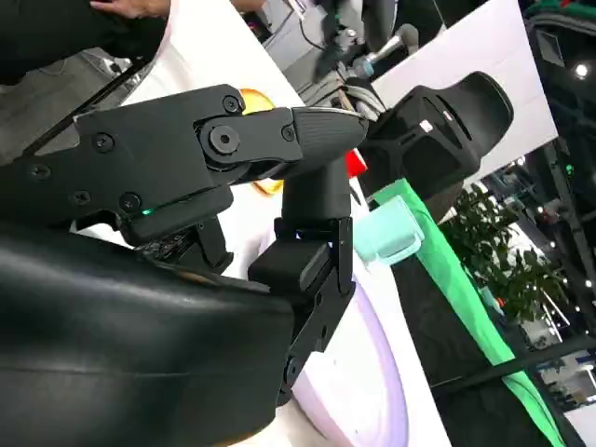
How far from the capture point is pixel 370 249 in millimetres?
593

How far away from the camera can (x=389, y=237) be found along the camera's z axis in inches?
22.85

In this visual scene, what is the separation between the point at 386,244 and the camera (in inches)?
23.09
